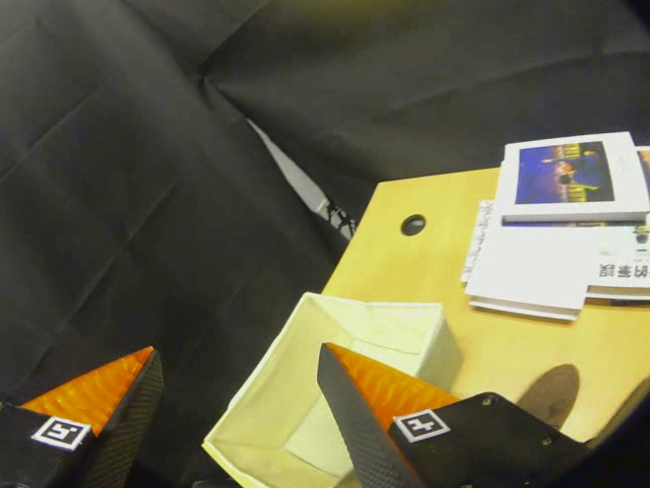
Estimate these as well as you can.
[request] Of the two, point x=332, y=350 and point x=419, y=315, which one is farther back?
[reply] Point x=419, y=315.
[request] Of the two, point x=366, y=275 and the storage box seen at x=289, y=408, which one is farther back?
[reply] Point x=366, y=275.
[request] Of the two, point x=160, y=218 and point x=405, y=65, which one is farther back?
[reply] Point x=160, y=218.
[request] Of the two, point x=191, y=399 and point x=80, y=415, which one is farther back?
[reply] Point x=191, y=399.
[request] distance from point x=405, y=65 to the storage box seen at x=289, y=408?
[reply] 714 millimetres.
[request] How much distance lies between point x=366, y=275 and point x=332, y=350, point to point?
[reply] 519 millimetres.
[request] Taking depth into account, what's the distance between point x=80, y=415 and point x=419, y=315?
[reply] 325 millimetres.
